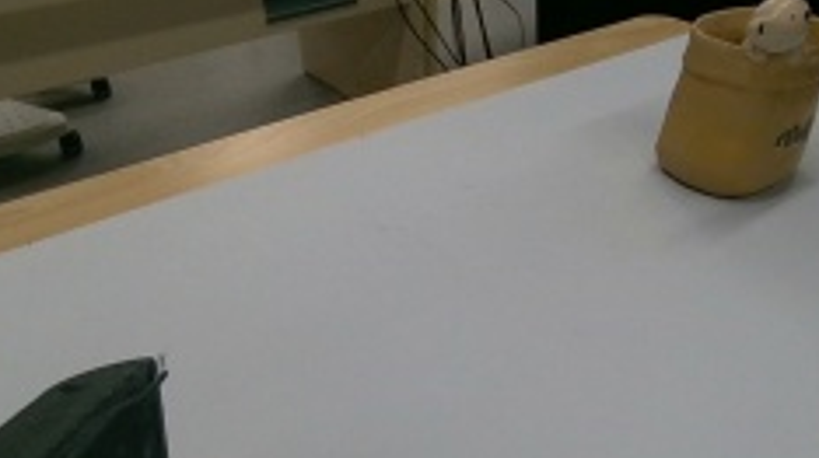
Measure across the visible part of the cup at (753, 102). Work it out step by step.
Actual size ~ 6.8 cm
Opposite edges: (678, 81), (809, 119)
Apparent size = sqrt((809 - 678)**2 + (119 - 81)**2) = 136 px
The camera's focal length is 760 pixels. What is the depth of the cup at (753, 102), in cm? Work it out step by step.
Distance from the camera = focal length * actual size / apparent size = 760 * 6.8 / 136 = 38.0 cm
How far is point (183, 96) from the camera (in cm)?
201.4
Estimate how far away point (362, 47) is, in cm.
184.0
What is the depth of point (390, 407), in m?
0.290
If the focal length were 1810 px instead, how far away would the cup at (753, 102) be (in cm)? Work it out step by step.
Distance from the camera = focal length * actual size / apparent size = 1810 * 6.8 / 136 = 90.5 cm
